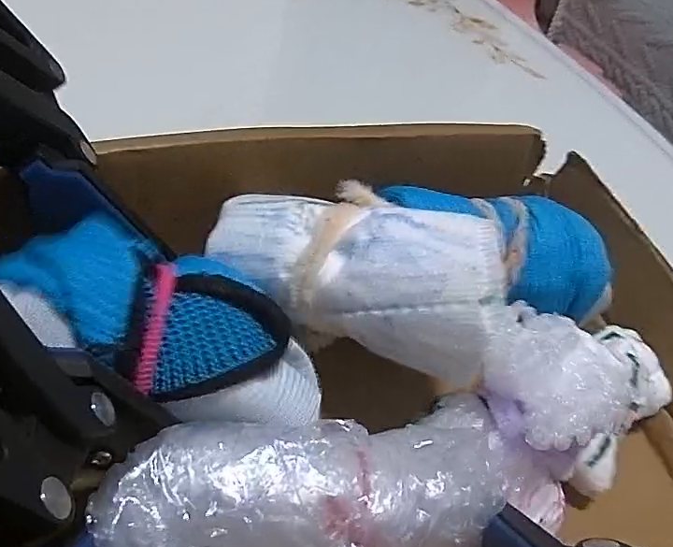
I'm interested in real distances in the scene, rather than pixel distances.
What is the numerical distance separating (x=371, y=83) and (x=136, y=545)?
300 millimetres

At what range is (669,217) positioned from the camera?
0.353m

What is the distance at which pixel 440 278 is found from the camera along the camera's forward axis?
16.8 cm

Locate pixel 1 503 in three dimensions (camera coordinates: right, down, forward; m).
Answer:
(-0.049, 0.033, 0.089)

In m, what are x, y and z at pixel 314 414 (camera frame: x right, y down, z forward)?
(-0.005, 0.034, 0.165)

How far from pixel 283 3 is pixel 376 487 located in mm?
364

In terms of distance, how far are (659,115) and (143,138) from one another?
1054 mm

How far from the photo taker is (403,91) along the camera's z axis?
0.367 meters

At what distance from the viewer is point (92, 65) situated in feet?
1.048

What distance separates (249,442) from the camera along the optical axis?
121mm

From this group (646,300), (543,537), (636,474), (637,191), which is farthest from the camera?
(637,191)

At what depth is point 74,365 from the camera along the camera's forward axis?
11.7 cm

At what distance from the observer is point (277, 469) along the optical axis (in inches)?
4.58

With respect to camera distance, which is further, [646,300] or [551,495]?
[646,300]

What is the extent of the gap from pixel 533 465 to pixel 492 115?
256 millimetres

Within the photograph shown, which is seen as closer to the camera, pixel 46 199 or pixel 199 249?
pixel 46 199

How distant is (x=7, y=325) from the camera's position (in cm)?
10.4

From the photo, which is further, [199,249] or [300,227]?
[199,249]

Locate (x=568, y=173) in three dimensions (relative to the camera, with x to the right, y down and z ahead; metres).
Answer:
(0.094, -0.042, 0.268)

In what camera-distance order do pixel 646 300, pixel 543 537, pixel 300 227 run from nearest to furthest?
pixel 543 537 → pixel 300 227 → pixel 646 300

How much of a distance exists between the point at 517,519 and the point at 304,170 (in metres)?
0.138

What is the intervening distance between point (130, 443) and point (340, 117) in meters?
0.234

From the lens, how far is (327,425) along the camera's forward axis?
0.425 ft
